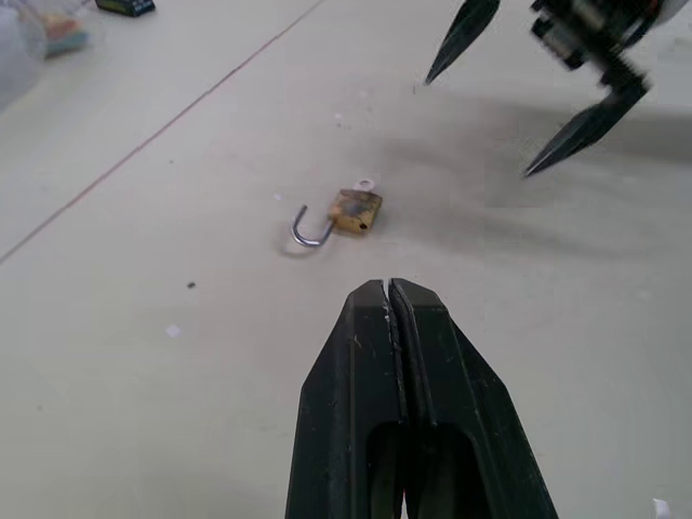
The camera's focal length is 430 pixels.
[request] The spot at pixel [193, 327] or the spot at pixel [98, 28], which one's closer?
[reply] The spot at pixel [193, 327] sits closer.
[request] Along the viewing direction, how far away is the thin steel shackle at [310, 230]?
[reply] It's about 220 mm away.
[request] Tell me if the spot at pixel [327, 217] is nearer to the camera than 140 mm. (yes/no)
[reply] no
[request] Give me the range from the camera to the spot at pixel [502, 418].
[reply] About 62 mm from the camera.
